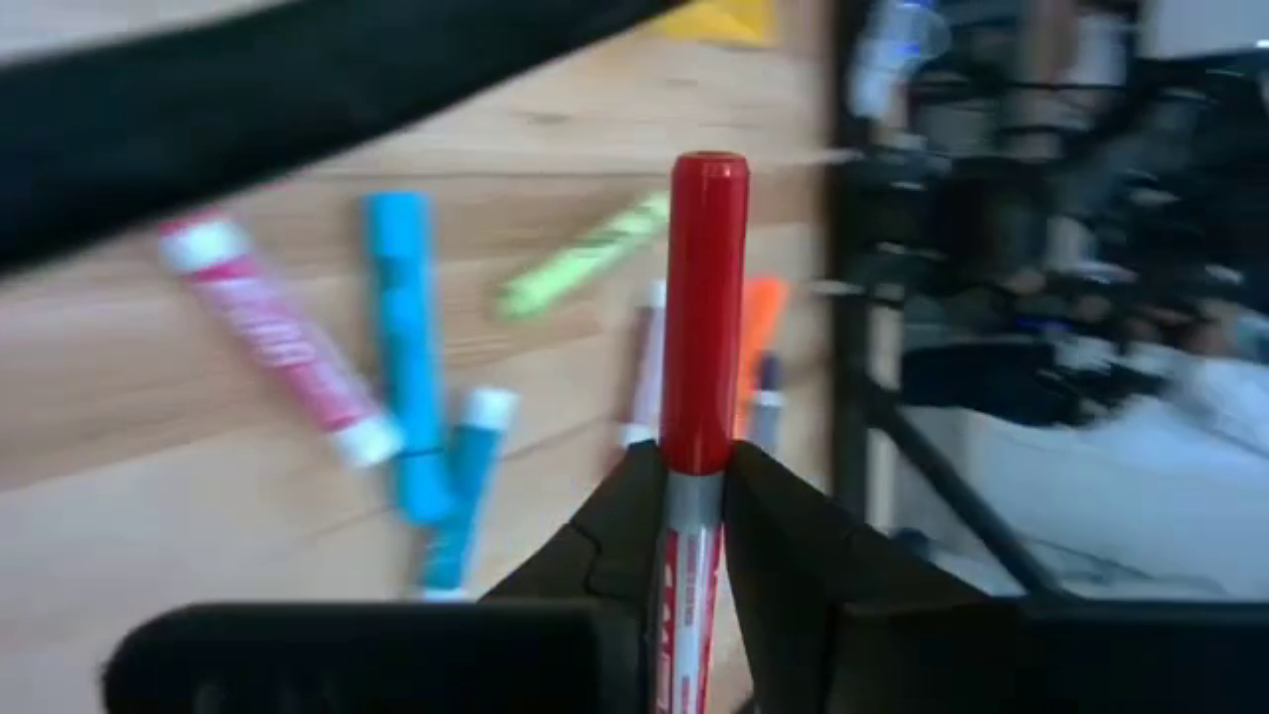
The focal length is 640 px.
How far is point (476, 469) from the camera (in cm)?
25.5
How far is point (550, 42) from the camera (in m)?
0.283
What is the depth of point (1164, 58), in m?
1.547
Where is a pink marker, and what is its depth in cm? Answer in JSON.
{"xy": [209, 250], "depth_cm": 17.6}
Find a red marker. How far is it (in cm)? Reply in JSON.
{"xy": [710, 171], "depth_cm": 8.6}
